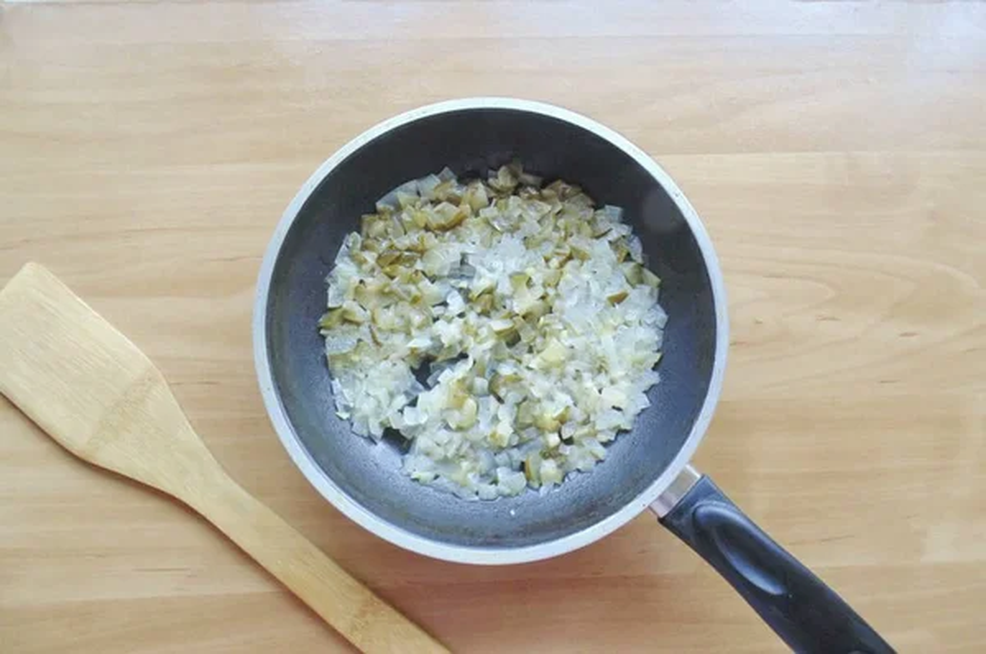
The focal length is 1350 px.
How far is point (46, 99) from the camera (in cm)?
72.3
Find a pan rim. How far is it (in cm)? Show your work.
Location: (437, 544)
Edges: (296, 465), (697, 219)
Size in the image = sqrt((697 - 296)^2 + (465 - 219)^2) = 470 px
Real size: about 22.0 cm
Depth = focal length * real size / size in the image = 1350 * 22.0 / 470 = 63.2 cm
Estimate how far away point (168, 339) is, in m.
0.706
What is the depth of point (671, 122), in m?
0.729
